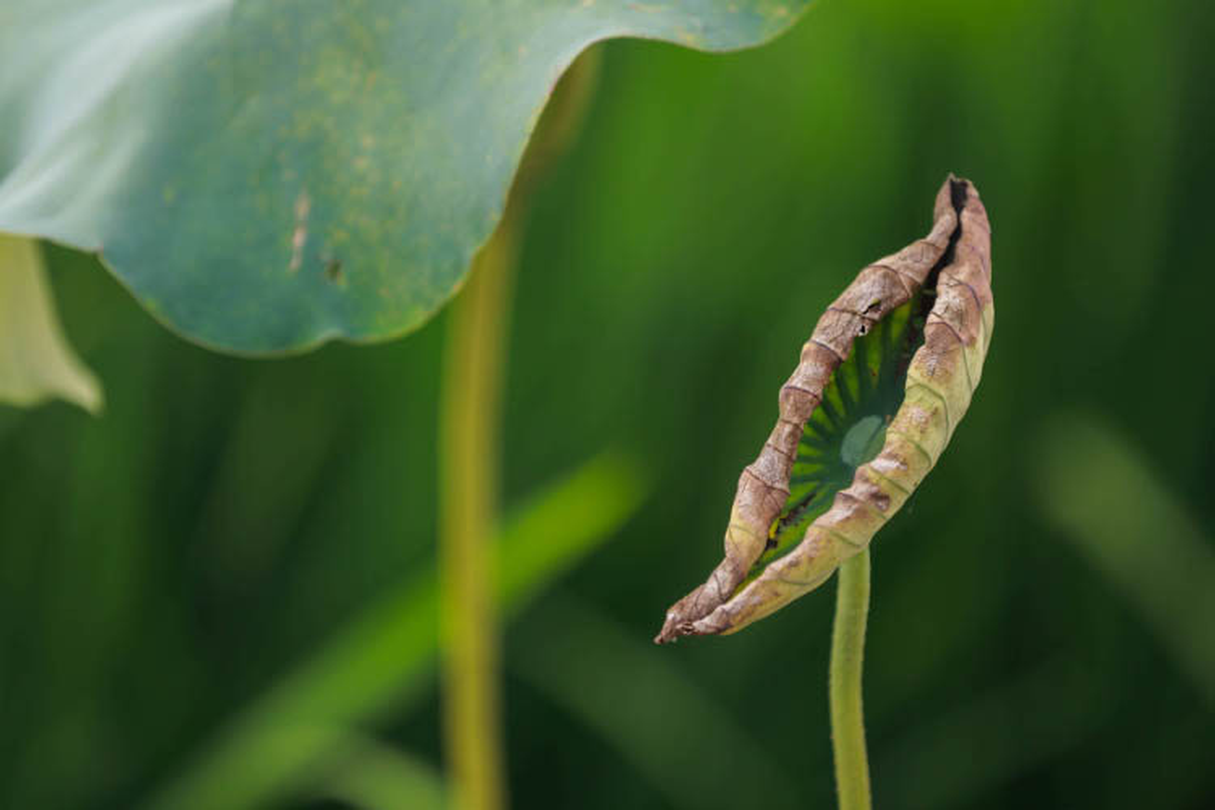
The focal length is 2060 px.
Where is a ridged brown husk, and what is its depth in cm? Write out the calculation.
Location: (906, 431)
Endpoints: (721, 632), (987, 221)
Apparent size = √((987 - 721)² + (632 - 221)²) = 490 px
Actual size ≈ 12.0 cm
Distance = focal length × actual size / apparent size = 2060 × 12.0 / 490 = 50.4 cm
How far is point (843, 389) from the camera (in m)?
0.55
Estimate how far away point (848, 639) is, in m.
0.52
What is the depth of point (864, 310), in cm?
52.1
